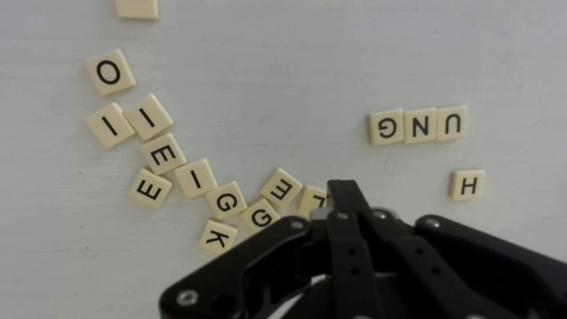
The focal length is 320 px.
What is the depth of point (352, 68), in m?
0.177
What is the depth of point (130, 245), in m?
0.195
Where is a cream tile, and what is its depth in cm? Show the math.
Pixel: (109, 70)
Opposite edges: (92, 80), (127, 65)
Apparent span = sqrt((127 - 92)^2 + (80 - 65)^2) = 38 px
True span ≈ 2.0 cm
Distance from the camera = focal length * true span / apparent span = 320 * 2.0 / 38 = 16.8 cm
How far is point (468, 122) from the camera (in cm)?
19.3
